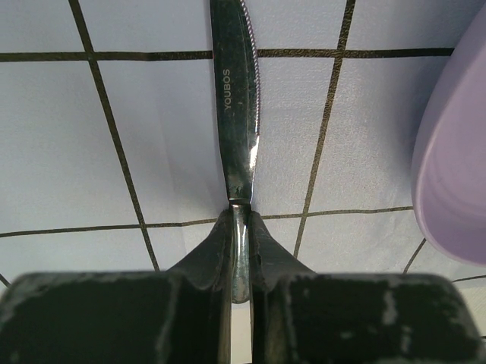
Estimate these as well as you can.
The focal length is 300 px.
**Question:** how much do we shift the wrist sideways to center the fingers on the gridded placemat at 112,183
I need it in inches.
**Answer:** left: 2.2 inches

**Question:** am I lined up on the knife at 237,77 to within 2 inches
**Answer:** no

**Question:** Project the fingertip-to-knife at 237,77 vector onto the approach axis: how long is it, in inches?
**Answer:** 0.4 inches

